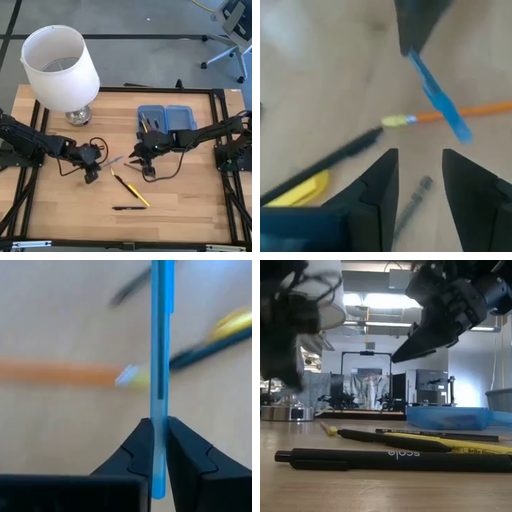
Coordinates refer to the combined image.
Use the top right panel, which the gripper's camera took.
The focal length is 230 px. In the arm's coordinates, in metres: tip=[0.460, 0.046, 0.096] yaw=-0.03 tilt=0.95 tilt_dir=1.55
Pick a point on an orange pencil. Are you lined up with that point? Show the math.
Orange pencil: at (490, 108)
Where the gripper would land if lowered vertically: (412, 211)
Gap right in the image ≈ 0.086 m
Gap up in the image ≈ 0.105 m
Image right, in the arm's axes = (cos(yaw), sin(yaw)) = (cos(-0.03), sin(-0.03)) = (1.000, -0.030)
Image up, in the arm's axes = (-sin(yaw), cos(yaw)) = (0.030, 1.000)
Move = gap right · image right + gap up · image up = 0.086 · (1.000, -0.030) + 0.105 · (0.030, 1.000) = (0.089, 0.102) m
Target = tip + move = (0.460, 0.046) + (0.089, 0.102) = (0.549, 0.148) m
Length of the move = √(0.089² + 0.102²) = 0.135 m
Lined up (within 0.02 m)? 0.135 ≥ 0.02, so no
